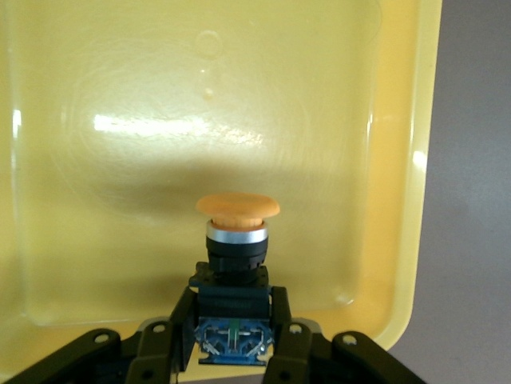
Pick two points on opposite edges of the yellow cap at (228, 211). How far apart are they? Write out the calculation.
Actual size ~ 4.0 cm
Opposite edges: (200, 211), (279, 211)
Size in the image = 279 - 200 = 79 px
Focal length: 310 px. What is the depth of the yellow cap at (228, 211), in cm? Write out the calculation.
Distance from the camera = focal length * actual size / size in the image = 310 * 4.0 / 79 = 15.7 cm
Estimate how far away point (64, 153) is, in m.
0.177
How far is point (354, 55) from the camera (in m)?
0.203
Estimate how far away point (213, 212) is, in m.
0.150
